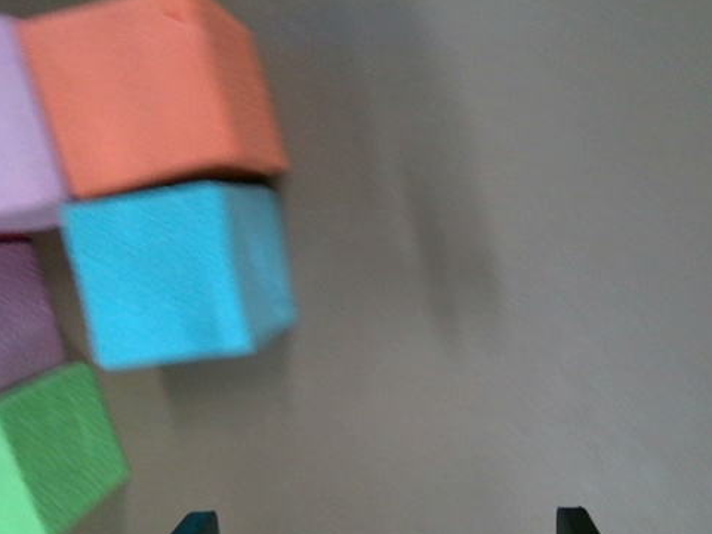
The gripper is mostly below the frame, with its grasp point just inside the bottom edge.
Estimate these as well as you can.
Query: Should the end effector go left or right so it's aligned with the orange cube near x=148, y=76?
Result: left
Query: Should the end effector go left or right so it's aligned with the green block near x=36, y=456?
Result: left
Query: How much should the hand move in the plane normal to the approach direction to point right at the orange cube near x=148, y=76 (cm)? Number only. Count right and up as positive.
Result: [-8.1, 13.3]
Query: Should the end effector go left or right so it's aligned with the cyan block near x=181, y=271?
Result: left
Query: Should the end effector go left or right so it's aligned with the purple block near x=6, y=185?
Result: left
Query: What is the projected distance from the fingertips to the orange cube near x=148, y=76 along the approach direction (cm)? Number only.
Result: 4.1
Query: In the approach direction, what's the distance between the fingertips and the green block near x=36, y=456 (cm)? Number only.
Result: 6.2
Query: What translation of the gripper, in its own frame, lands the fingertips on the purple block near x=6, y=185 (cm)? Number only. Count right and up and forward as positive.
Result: [-13.4, 9.7, 4.5]
